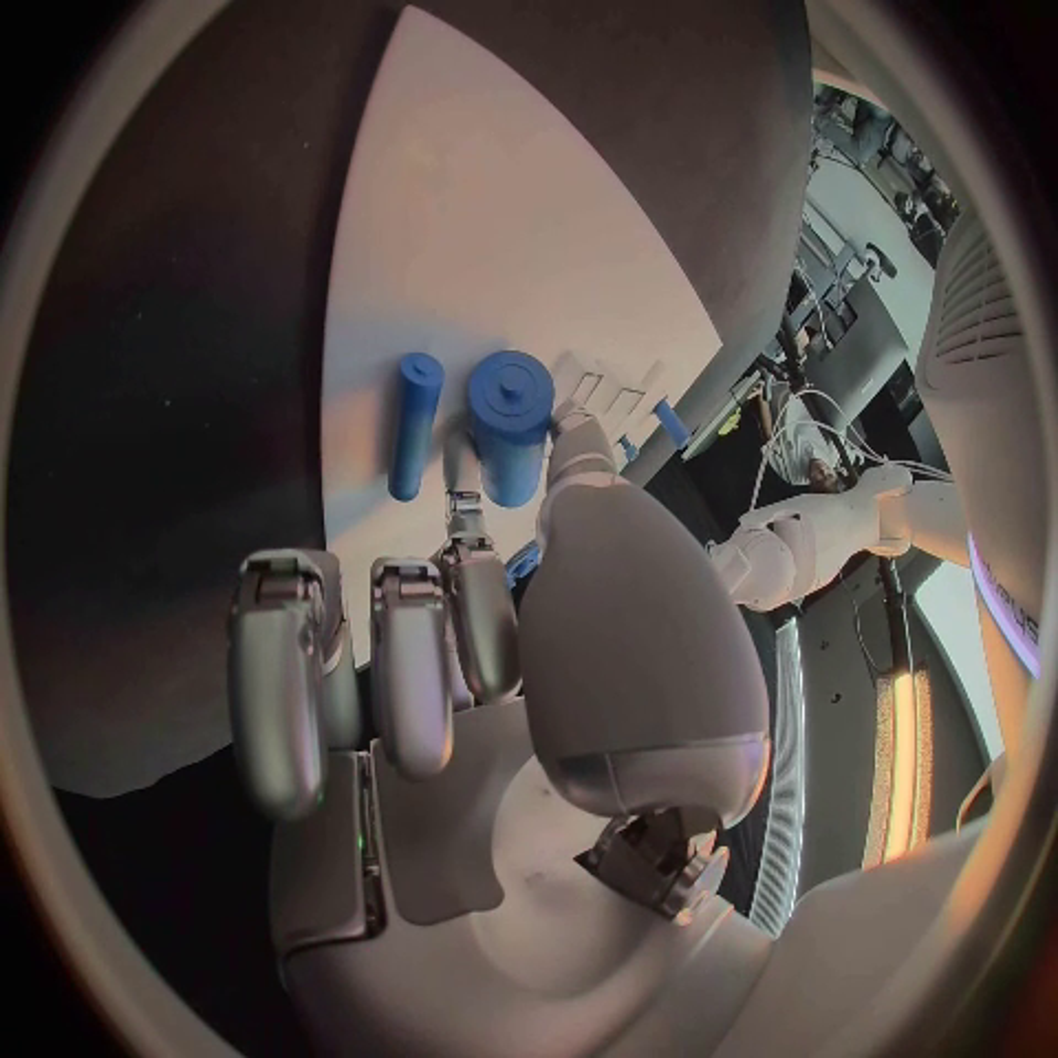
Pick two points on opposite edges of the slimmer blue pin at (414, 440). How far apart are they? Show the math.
True size ≈ 4.9 cm
Edge pixels: (408, 502), (423, 353)
Size in the image = √((423 - 408)² + (502 - 353)²) = 150 px
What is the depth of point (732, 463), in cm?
220.6
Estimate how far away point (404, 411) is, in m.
0.086
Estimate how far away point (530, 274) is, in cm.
9.0
